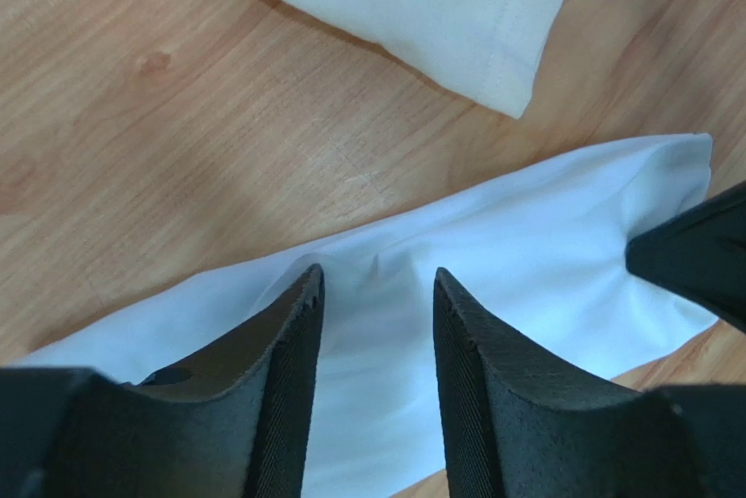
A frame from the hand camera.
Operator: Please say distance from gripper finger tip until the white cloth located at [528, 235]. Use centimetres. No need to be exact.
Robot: Approx. 5 centimeters
